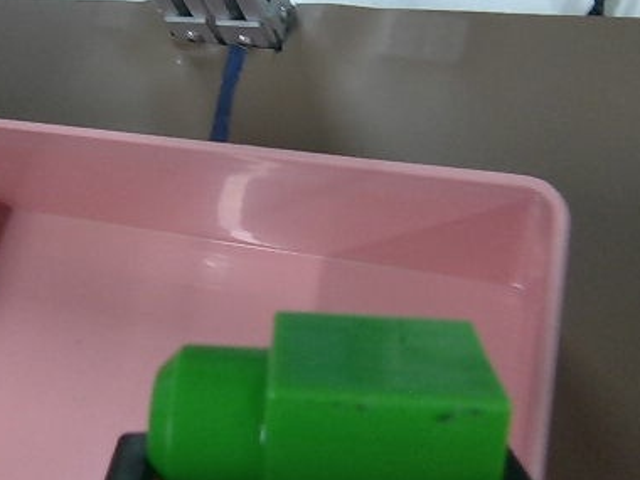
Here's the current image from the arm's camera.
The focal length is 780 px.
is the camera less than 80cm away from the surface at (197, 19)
yes
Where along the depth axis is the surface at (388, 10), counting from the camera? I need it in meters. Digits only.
0.417
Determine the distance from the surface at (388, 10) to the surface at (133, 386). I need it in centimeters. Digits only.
23.5
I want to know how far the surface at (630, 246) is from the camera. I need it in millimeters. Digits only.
354
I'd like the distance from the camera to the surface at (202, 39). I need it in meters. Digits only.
0.428
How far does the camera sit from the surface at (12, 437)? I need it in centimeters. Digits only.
38.5
